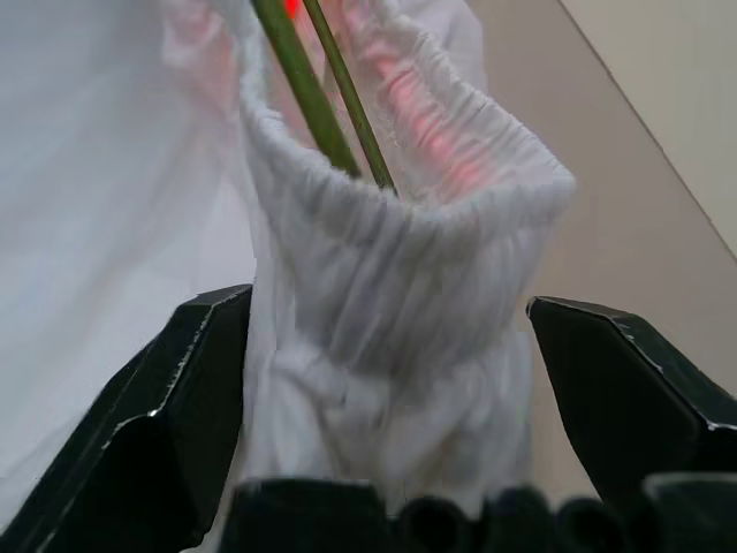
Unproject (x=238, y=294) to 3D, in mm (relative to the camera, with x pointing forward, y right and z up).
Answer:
(73, -20, -3)

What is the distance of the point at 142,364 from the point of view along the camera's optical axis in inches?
2.53

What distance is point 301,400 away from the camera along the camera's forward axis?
68mm

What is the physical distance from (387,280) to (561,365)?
0.041 m

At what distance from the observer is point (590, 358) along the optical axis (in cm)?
7.8

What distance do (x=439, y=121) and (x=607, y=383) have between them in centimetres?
5.9

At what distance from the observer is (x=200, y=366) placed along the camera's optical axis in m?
0.066

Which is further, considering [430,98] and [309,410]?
[430,98]

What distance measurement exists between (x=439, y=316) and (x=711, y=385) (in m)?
0.038

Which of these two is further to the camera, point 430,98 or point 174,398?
point 430,98

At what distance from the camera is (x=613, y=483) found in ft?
0.239

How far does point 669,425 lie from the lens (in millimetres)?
62

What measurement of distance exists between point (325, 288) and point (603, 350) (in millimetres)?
47

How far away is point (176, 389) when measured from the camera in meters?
0.061

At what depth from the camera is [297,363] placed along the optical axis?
7.0cm

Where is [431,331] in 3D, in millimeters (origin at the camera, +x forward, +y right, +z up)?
(68, 10, -8)

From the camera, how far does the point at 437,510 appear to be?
6.0 cm

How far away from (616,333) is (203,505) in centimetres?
6.9

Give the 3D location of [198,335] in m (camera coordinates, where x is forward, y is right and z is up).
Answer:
(0.068, -0.025, -0.009)

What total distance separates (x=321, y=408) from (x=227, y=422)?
0.051ft
